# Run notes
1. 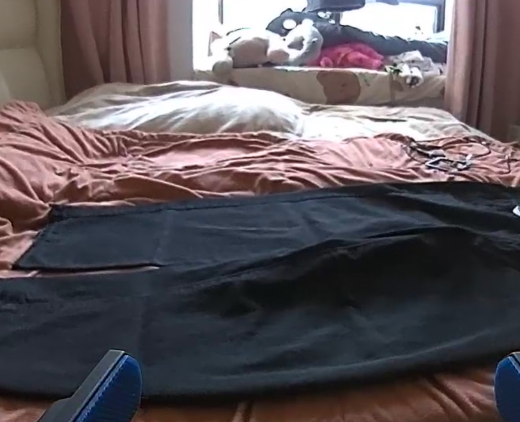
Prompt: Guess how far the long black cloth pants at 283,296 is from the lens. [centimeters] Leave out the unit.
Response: 41.7

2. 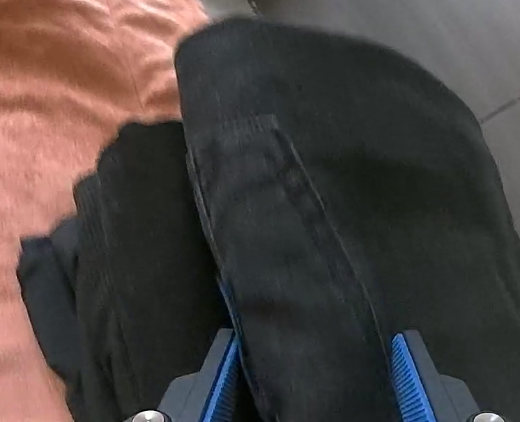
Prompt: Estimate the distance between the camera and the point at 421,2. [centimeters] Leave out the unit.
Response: 93.7

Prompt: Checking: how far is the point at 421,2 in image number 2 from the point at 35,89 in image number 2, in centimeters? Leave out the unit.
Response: 99.2

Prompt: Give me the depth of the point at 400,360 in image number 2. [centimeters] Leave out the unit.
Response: 10.2

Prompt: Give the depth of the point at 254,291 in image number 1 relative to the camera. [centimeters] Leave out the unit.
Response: 42.3

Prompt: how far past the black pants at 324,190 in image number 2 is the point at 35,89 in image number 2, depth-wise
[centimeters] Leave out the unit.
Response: 11.3

